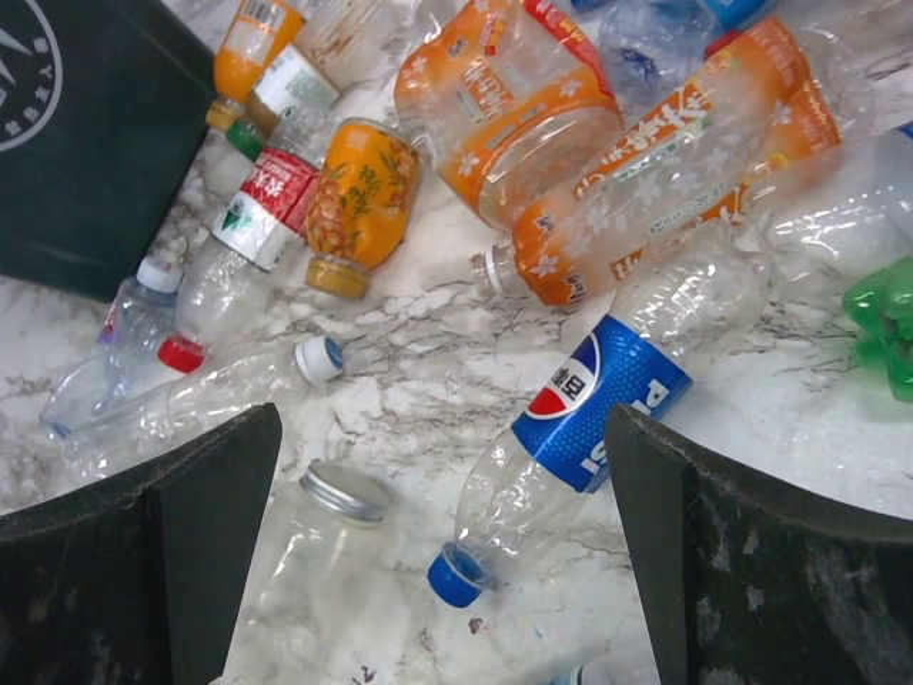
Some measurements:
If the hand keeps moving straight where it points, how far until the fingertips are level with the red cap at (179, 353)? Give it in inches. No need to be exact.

7 inches

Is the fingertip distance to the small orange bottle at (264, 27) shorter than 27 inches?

yes

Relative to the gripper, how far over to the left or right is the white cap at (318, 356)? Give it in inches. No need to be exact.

4 inches left

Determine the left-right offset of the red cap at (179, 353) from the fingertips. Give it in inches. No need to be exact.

8 inches left

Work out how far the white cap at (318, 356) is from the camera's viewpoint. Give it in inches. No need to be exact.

15 inches

